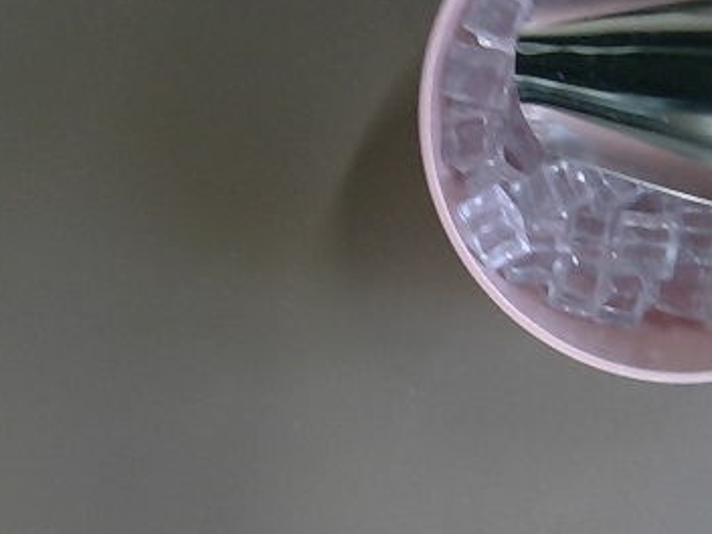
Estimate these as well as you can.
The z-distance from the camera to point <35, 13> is 43.0 cm.
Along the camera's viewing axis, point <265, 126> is 43.2 cm out.
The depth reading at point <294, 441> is 43.5 cm.
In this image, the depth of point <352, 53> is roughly 43.2 cm.
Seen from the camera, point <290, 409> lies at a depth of 43.5 cm.
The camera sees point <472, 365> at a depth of 43.5 cm.
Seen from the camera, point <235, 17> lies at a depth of 43.1 cm.
